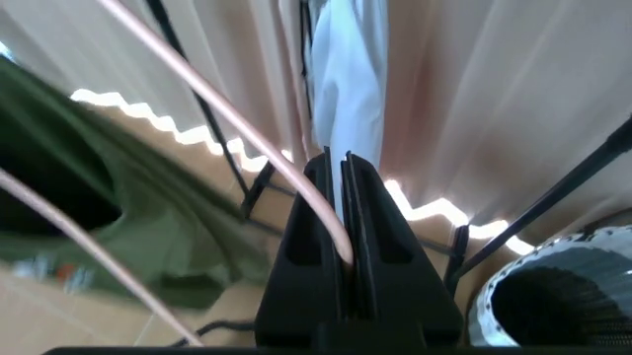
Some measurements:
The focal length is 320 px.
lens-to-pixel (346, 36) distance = 0.234 m
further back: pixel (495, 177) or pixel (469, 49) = Pixel (495, 177)
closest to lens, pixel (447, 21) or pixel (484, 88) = Pixel (447, 21)
